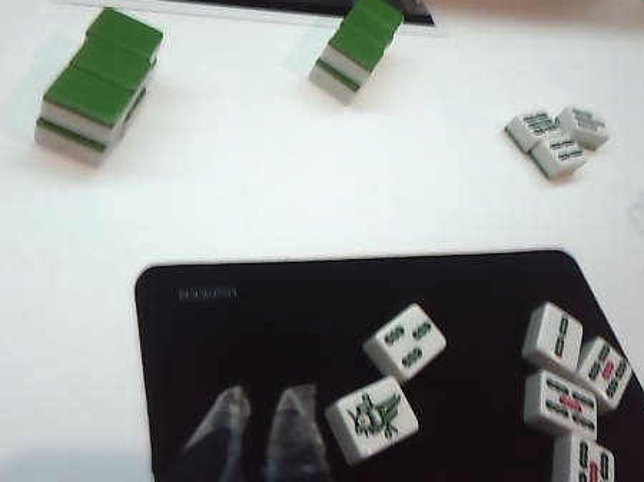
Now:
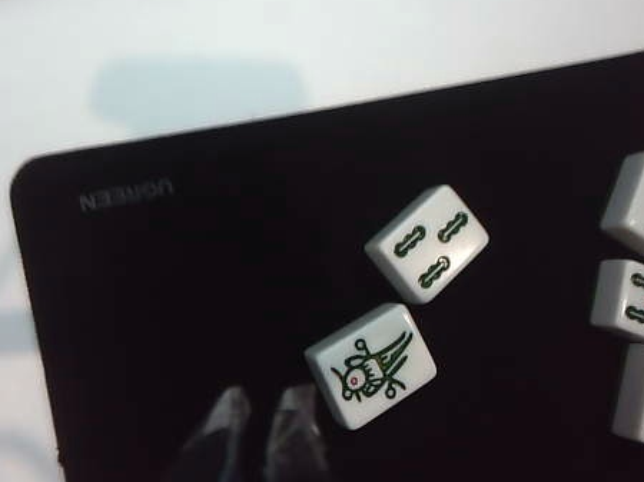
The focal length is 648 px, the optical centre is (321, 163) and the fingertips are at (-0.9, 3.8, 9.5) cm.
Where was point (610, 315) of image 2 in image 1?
[535, 408]
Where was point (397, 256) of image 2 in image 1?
[386, 344]
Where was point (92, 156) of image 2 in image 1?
[188, 269]
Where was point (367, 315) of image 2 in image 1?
[371, 383]
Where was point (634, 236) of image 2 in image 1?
[544, 356]
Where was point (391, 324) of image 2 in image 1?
[386, 388]
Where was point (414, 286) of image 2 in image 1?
[399, 366]
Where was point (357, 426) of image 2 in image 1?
[365, 456]
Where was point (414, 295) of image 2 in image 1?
[400, 372]
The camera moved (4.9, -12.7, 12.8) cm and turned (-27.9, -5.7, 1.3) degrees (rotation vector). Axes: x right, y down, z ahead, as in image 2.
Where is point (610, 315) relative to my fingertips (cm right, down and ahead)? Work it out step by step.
In image 1: (535, 408)
Lens distortion: small
Corrected for the turn = (535, 408) rotated by (27.9, 5.7, -1.3) degrees = (597, 78)
Disparity in y = 78 − 315 = -237 px
Pixels from centre = 78 − 163 = -85 px
Depth = (focal length × move down − pixels from centre × move ahead) ÷ disparity = (648 × (-12.7) − (-85) × 12.8) ÷ (-237) = (-8229.6 − (-1088)) ÷ (-237) = -7141.6 ÷ (-237) = 30.1 cm
Right of the camera = (x − centre x) × depth ÷ focal length = (610 − 321) × 30.1 ÷ 648 = 13.4 cm
Down from the camera = (y − centre y) × depth ÷ focal length = (315 − 163) × 30.1 ÷ 648 = 7.1 cm
From the fingertips = (right, down, depth) − fingertips = (13.4, 7.1, 30.1) − (-0.9, 3.8, 9.5) = (14.3, 3.3, 20.6) cm
Is that point where the fingertips would close? no
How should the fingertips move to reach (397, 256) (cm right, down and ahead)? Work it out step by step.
In image 1: (386, 344)
Lens distortion: small
Corrected for the turn = (386, 344) rotated by (27.9, 5.7, -1.3) degrees = (452, 20)
Disparity in y = 20 − 256 = -236 px
Pixels from centre = 20 − 163 = -143 px
Depth = (focal length × move down − pixels from centre × move ahead) ÷ disparity = (648 × (-12.7) − (-143) × 12.8) ÷ (-236) = (-8229.6 − (-1830.4)) ÷ (-236) = -6399.2 ÷ (-236) = 27.1 cm
Right of the camera = (x − centre x) × depth ÷ focal length = (397 − 321) × 27.1 ÷ 648 = 3.2 cm
Down from the camera = (y − centre y) × depth ÷ focal length = (256 − 163) × 27.1 ÷ 648 = 3.9 cm
From the fingertips = (right, down, depth) − fingertips = (3.2, 3.9, 27.1) − (-0.9, 3.8, 9.5) = (4.1, 0.1, 17.6) cm
Is that point where the fingertips would close? no
